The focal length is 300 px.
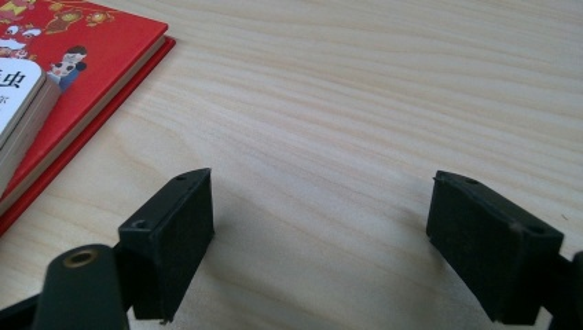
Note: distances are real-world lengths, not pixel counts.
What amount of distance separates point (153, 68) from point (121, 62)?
0.050 ft

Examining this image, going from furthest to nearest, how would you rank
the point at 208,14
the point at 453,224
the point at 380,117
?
the point at 208,14 > the point at 380,117 > the point at 453,224

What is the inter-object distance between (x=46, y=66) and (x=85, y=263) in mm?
114

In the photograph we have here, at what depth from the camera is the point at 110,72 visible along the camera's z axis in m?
0.126

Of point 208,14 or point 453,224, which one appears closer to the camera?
point 453,224

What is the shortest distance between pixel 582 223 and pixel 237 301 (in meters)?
0.121

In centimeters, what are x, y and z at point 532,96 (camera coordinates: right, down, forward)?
(10.9, -3.1, 13.4)

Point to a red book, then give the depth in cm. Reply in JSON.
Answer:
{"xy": [88, 41], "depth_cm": 13.5}

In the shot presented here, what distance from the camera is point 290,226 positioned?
0.104 m

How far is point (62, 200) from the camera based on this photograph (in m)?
0.109

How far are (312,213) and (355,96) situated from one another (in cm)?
5.9

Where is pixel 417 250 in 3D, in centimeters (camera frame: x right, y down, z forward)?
(4.2, 2.9, 9.9)

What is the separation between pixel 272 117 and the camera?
0.419 ft

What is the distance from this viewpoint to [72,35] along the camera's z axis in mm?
137

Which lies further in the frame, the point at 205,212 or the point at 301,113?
the point at 301,113

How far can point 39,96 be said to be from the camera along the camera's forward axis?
109 mm

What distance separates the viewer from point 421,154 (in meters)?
0.118

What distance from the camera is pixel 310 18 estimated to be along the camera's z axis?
6.36 inches
